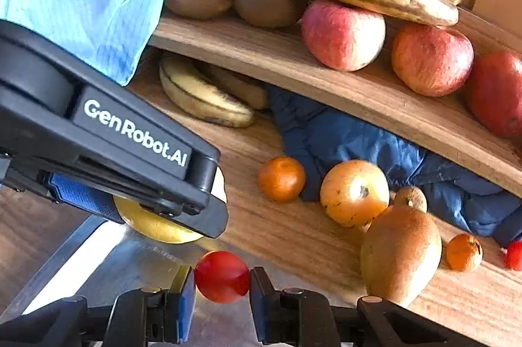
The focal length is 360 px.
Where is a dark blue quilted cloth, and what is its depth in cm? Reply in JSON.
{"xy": [320, 135], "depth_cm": 26.1}
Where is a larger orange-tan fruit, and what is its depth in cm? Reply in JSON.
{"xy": [355, 190], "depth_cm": 22.5}
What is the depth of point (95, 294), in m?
0.202
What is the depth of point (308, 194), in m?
0.259
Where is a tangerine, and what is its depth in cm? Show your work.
Location: (280, 177)
Endpoints: (257, 179), (305, 179)
Apparent span = 305 − 257 = 48 px
Real span ≈ 3.4 cm
Distance from the camera = focal length × real span / apparent span = 360 × 3.4 / 48 = 25.5 cm
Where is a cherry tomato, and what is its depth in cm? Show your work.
Location: (222, 276)
Endpoints: (222, 250), (222, 303)
Apparent span = 303 − 250 = 53 px
Real span ≈ 2.0 cm
Distance from the camera = focal length × real span / apparent span = 360 × 2.0 / 53 = 13.6 cm
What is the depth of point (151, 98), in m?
0.331
